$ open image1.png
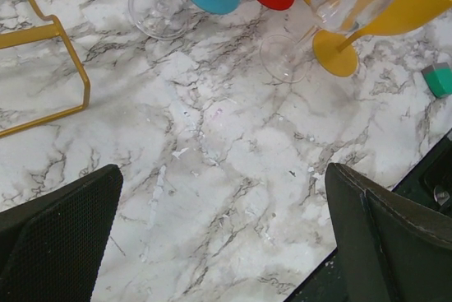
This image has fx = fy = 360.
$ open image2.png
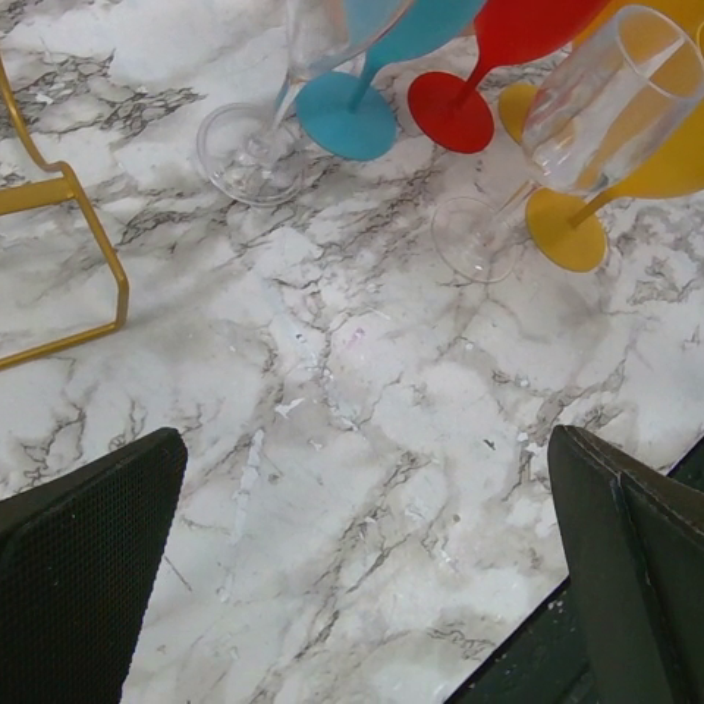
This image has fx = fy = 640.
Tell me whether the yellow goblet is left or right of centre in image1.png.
Right
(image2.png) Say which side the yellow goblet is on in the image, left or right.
Right
